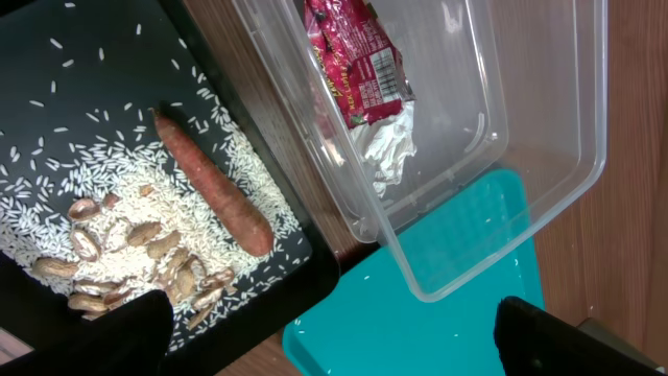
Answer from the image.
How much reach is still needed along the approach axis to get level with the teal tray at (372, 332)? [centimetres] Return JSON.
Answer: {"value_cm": 19.6}
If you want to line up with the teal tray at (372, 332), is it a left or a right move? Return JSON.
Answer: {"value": "right"}
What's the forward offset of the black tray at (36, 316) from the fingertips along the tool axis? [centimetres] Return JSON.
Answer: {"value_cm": 9.4}
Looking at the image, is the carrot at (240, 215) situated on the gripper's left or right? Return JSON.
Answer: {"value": "left"}
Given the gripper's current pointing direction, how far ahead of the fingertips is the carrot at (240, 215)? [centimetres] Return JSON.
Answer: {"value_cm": 14.0}
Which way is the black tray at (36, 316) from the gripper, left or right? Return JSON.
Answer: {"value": "left"}
